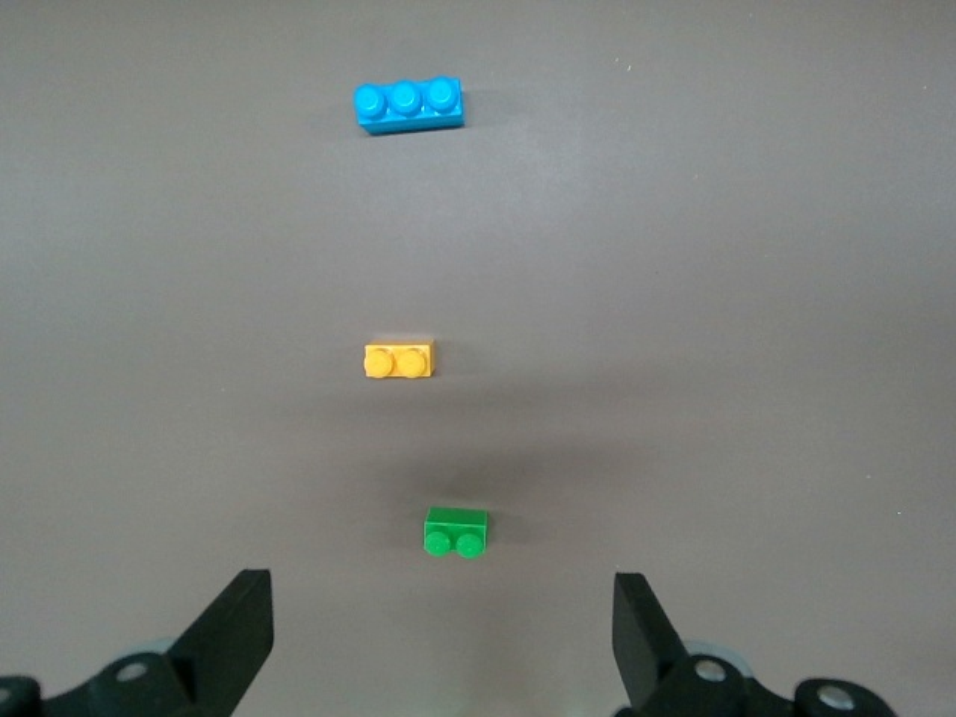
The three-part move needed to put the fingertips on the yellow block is 69 mm left, 34 mm up and 390 mm forward.
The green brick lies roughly 433 mm from the fingertips.
